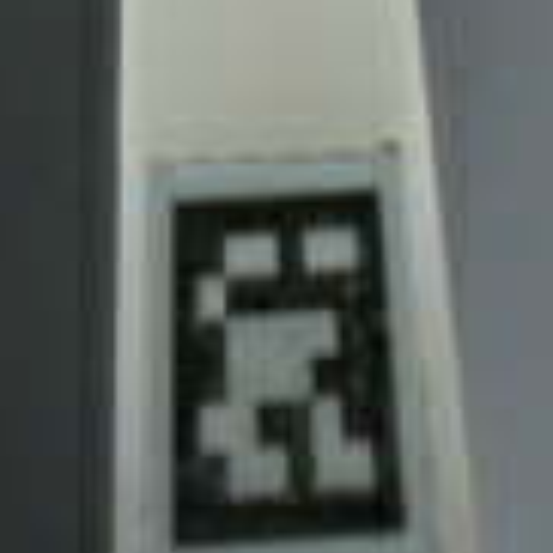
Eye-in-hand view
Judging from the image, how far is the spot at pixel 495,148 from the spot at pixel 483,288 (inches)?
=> 1.3 inches.
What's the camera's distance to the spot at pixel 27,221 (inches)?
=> 9.9 inches.
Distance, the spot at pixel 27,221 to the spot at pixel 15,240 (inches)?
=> 0.2 inches.
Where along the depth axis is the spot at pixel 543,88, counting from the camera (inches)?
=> 9.4 inches.
